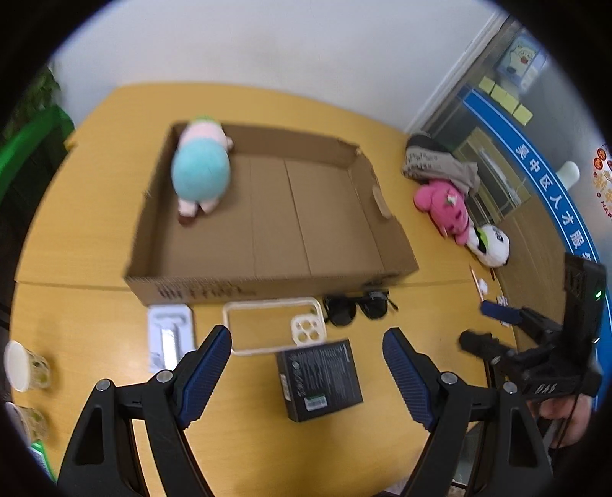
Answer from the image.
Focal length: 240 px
**Would you say the spot at (299, 92) sits under 50cm away from the camera?**
no

**I want to know how far the spot at (250, 447) is from the camera.**
23.8cm or so.

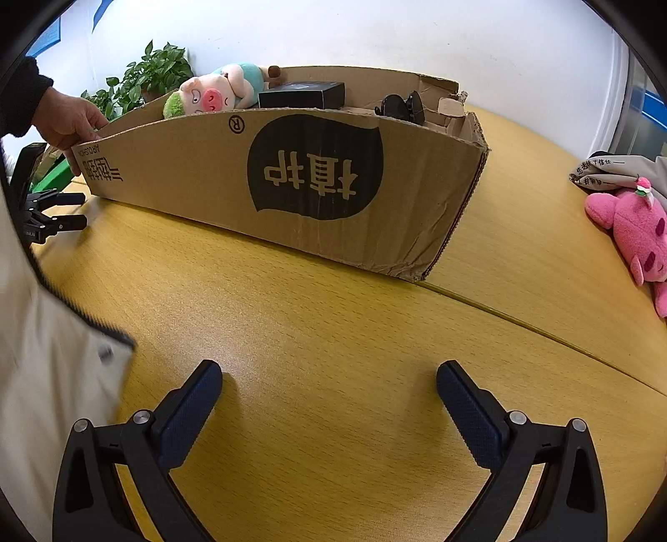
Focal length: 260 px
**Would you say the spot at (331, 223) sits under 30cm away from the camera?**
yes

**I want to know how far the spot at (273, 212) is from the camera.**
13.7cm or so.

